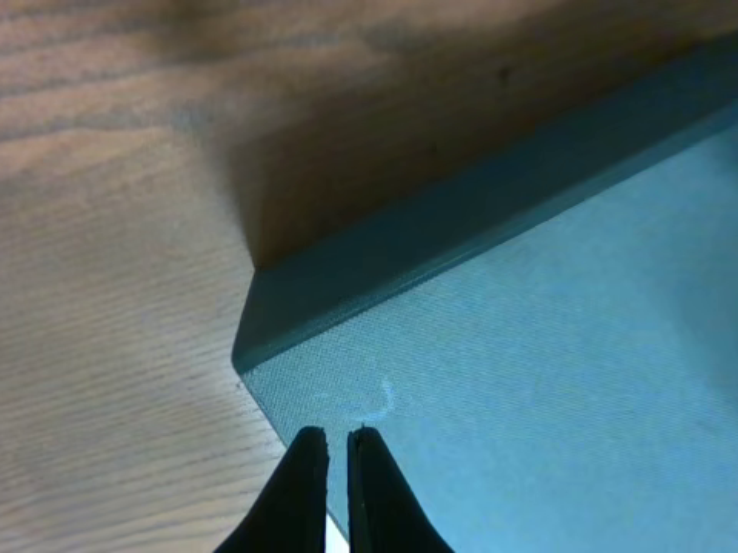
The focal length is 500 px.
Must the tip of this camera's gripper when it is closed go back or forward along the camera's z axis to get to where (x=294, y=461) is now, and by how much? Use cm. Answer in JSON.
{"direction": "back", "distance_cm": 1.9}

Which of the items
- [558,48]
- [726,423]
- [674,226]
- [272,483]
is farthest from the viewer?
[558,48]

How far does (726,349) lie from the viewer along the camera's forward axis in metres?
0.142

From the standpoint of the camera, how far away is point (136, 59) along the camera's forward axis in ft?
0.578

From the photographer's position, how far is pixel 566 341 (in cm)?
13.6

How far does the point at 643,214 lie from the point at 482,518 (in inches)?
3.85

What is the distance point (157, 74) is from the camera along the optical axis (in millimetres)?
179

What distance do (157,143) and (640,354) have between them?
177mm

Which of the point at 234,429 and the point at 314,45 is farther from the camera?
the point at 234,429

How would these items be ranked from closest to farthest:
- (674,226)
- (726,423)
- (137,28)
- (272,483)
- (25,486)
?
1. (272,483)
2. (674,226)
3. (726,423)
4. (137,28)
5. (25,486)

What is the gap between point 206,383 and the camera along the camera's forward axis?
21.7 cm

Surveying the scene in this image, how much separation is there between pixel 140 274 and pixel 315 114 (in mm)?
96

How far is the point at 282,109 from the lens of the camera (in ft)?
0.617

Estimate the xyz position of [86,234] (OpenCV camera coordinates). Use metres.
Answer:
(-0.113, -0.017, 0.192)

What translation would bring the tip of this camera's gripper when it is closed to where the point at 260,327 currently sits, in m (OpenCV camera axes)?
(-0.024, -0.020, 0.042)

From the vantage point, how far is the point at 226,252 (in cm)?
20.2

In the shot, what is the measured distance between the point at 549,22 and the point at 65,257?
0.210 m

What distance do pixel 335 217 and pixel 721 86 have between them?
129 mm

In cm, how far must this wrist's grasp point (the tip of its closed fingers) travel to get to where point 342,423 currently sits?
4.1

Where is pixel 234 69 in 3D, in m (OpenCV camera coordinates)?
(-0.050, -0.077, 0.182)

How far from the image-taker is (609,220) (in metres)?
0.127

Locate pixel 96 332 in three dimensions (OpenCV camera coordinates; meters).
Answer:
(-0.116, 0.024, 0.204)

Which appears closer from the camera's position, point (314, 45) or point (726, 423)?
point (726, 423)

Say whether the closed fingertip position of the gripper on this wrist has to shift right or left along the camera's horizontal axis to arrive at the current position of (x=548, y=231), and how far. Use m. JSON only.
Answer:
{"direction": "right", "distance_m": 0.050}

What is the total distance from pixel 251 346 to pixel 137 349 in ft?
0.347

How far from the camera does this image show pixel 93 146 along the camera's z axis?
18.3cm
